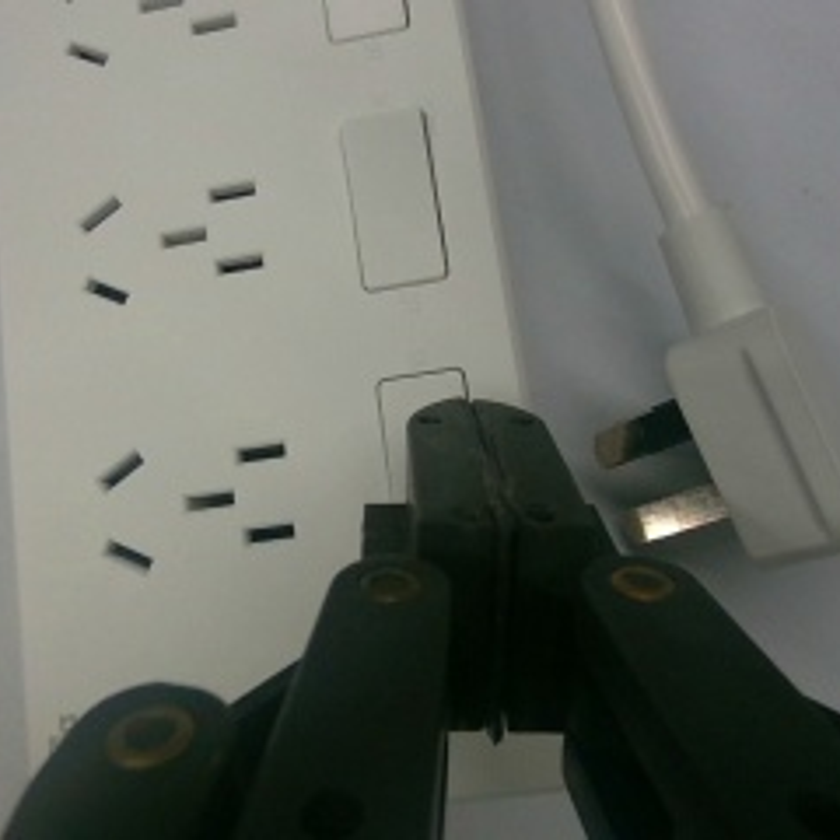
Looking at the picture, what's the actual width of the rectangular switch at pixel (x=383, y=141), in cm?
1.4 cm.
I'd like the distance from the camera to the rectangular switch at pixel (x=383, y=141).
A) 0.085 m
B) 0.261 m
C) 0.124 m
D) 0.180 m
C
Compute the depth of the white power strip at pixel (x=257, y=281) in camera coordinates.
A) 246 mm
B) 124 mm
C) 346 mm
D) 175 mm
B
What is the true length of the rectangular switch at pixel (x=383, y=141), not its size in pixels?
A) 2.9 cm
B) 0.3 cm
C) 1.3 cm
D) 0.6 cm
A
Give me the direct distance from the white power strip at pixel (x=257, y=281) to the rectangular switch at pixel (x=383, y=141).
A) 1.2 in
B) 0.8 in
A
